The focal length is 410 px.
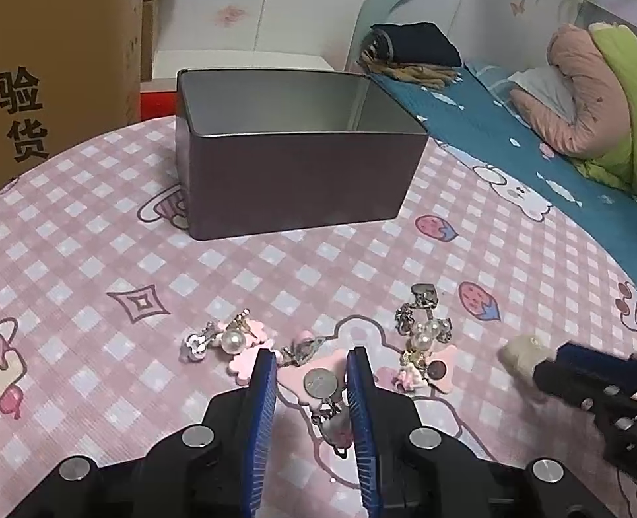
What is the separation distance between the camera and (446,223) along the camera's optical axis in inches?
11.43

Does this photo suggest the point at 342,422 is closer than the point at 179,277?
Yes

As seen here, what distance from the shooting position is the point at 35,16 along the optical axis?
20.31 inches

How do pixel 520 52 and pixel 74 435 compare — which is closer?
pixel 74 435

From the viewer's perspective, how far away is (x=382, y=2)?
1339mm

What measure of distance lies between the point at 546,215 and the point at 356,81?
0.699ft

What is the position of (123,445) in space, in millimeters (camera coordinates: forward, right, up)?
(140, -79, -76)

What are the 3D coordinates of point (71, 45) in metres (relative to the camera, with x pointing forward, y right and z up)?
(0.591, -0.466, 0.404)

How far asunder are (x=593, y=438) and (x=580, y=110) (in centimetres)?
140.2

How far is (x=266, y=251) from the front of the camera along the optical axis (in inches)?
9.21

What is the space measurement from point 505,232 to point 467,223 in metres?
0.04

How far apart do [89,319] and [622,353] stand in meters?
0.34

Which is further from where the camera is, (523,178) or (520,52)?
(520,52)

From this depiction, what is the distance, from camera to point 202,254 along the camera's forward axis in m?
0.22

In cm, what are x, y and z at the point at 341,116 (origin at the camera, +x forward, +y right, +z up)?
(30.9, 1.8, 11.2)

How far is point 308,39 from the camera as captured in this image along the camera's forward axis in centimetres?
142.3

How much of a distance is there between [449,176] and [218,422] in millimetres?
311

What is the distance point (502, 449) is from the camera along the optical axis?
172 millimetres

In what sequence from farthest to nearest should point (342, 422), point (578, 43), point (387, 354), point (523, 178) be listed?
point (578, 43) > point (523, 178) > point (387, 354) > point (342, 422)

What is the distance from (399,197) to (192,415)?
0.19 m

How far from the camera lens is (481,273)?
26.0cm

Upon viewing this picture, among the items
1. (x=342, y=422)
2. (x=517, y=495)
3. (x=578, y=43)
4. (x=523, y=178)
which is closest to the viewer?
(x=517, y=495)

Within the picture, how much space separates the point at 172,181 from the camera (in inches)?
10.28
